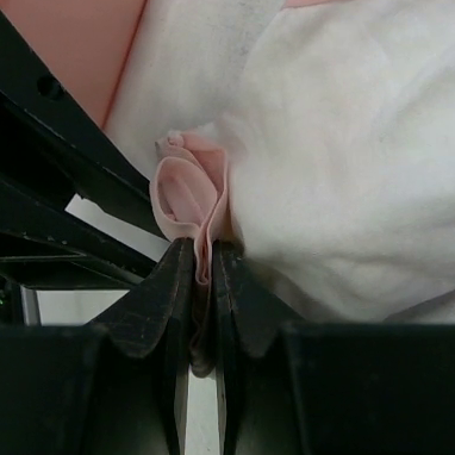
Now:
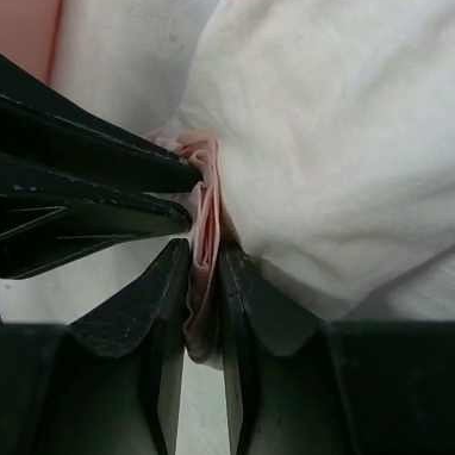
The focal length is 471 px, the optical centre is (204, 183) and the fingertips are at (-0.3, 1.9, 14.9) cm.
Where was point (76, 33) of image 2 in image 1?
[153, 37]
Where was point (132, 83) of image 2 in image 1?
[197, 89]
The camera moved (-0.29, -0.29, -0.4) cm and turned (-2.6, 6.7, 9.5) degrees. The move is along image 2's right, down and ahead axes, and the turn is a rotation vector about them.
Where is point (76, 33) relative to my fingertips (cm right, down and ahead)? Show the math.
In image 1: (153, 37)
Lens distortion: small
Corrected for the turn = (153, 37) rotated by (2.6, -6.7, -9.5) degrees = (69, 25)
Parallax in y = 25 - 33 = -8 px, too small to triangulate
Estimated depth ≈ 27.3 cm
Right of the camera = (x - centre x) · depth / focal length = (76 - 204) · 27.3 / 471 = -7.4 cm
Down from the camera = (y - centre y) · depth / focal length = (33 - 183) · 27.3 / 471 = -8.7 cm
From the fingertips = (right, down, depth) - fingertips = (-7.4, -8.7, 27.3) - (-0.3, 1.9, 14.9) = (-7.1, -10.6, 12.4) cm
Between the fingers? no
